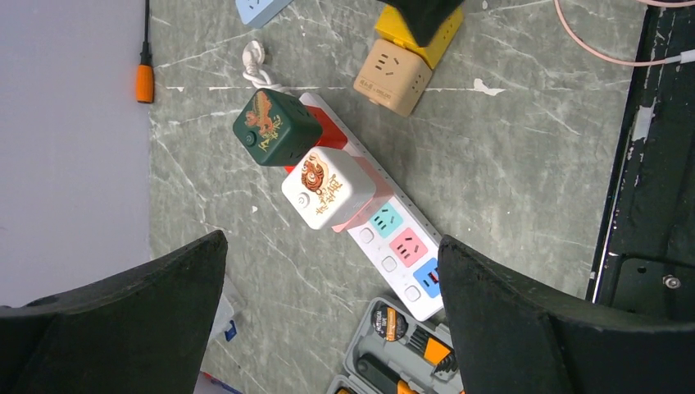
Question: Sideways move to line up with the power strip at pixel (399, 238), please. In cm, please. Number only. Positive means right.
Answer: +6.4

Question: How much farther forward along the gripper's pointing direction is the dark green plug cube than the fingertips in cm? Number only.
Answer: 16.9

Question: sideways offset the socket at pixel (392, 81) vs gripper
In cm, please. Number only. Count right as positive.
Answer: +4.9

Question: If we only count the gripper's forward direction, how far is the power strip at pixel (399, 238) from the fingertips in cm? Number only.
Answer: 13.7

Question: How far ahead of the fingertips is the socket at pixel (392, 81), measured along the gripper's pointing direction in cm? Number only.
Answer: 23.4

Question: Left of the end effector or right of it, where's the dark green plug cube?
Answer: left

